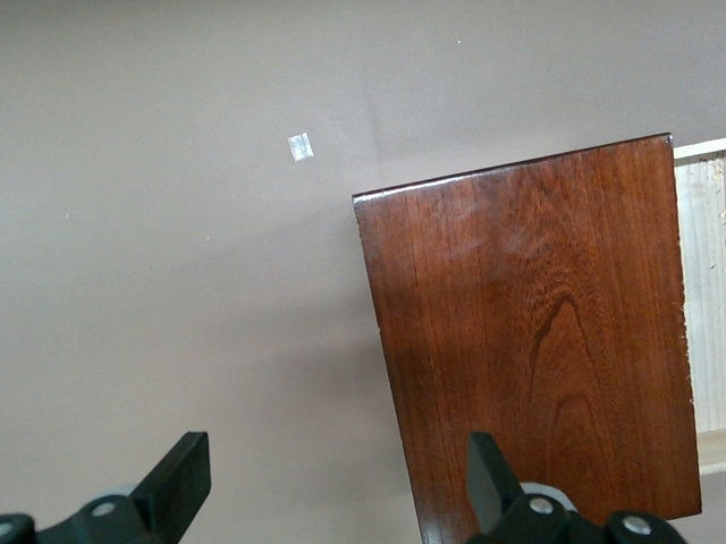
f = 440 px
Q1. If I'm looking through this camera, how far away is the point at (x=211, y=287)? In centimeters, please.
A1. The point at (x=211, y=287) sits about 57.5 cm away.

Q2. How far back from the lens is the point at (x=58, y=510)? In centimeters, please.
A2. Its depth is about 63.0 cm.

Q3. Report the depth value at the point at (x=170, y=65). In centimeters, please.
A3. The point at (x=170, y=65) sits about 52.9 cm away.

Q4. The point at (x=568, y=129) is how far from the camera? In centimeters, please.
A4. Somewhere near 54.0 cm.

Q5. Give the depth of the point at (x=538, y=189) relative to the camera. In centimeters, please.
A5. That's 35.0 cm.

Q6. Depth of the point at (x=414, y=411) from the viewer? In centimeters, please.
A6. About 38.1 cm from the camera.

